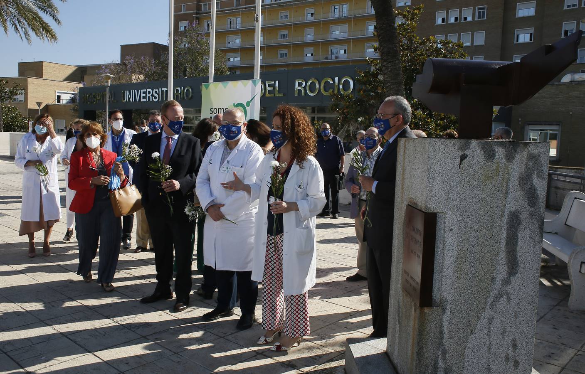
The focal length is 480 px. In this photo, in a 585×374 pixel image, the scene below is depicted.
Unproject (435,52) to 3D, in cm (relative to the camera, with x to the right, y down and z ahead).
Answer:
(303, -284, 1017)

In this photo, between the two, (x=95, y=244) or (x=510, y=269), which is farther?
(x=95, y=244)

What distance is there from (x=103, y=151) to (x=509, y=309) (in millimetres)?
5000

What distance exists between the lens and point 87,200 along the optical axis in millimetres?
5812

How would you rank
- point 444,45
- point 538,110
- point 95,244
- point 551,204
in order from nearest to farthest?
1. point 95,244
2. point 444,45
3. point 551,204
4. point 538,110

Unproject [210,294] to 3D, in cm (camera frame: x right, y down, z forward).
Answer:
(-98, 128, 573)

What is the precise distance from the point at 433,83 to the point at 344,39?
217 ft

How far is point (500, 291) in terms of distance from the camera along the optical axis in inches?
115

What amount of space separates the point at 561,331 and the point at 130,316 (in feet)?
14.5

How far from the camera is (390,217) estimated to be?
393cm

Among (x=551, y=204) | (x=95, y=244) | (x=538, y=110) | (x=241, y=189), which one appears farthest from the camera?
(x=538, y=110)

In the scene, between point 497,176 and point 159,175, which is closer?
point 497,176

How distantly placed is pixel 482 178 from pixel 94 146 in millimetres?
4710

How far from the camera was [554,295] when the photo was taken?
5.98m

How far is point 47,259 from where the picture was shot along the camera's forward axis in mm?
7191

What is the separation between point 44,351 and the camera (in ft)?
13.8

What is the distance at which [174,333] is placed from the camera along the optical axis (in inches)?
183

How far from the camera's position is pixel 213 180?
195 inches

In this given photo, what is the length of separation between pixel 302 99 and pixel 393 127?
20.7 m

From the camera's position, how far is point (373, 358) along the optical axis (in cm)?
352

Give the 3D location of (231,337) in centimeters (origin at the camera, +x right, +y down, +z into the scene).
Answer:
(-58, 143, 457)

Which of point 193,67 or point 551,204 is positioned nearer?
point 551,204

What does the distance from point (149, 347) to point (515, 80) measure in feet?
12.0
